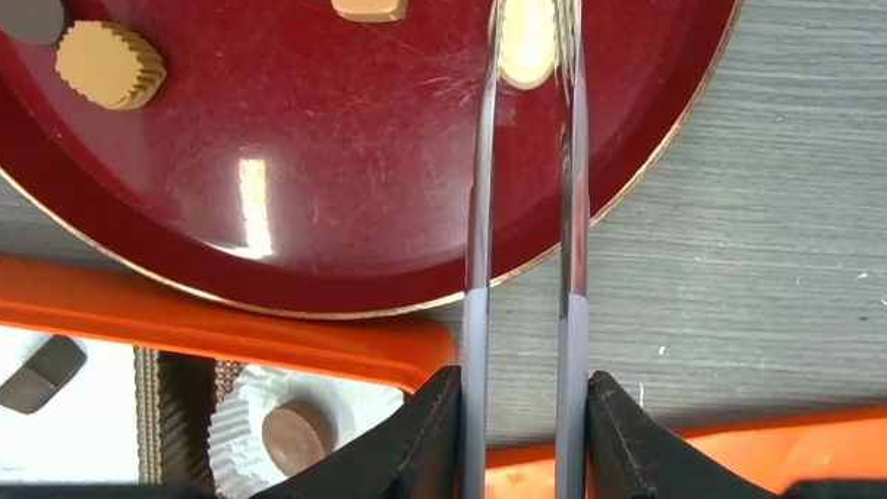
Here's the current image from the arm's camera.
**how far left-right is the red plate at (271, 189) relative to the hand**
Estimate: 10.0 centimetres left.

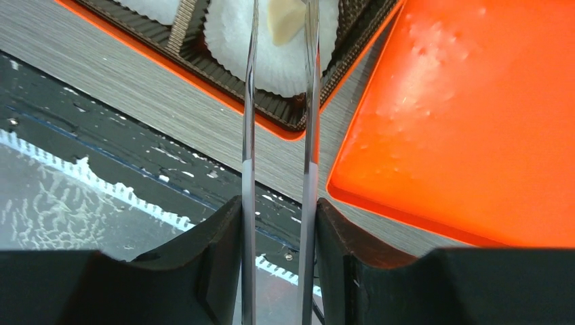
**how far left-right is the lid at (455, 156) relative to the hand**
Estimate: 15.0 centimetres right.

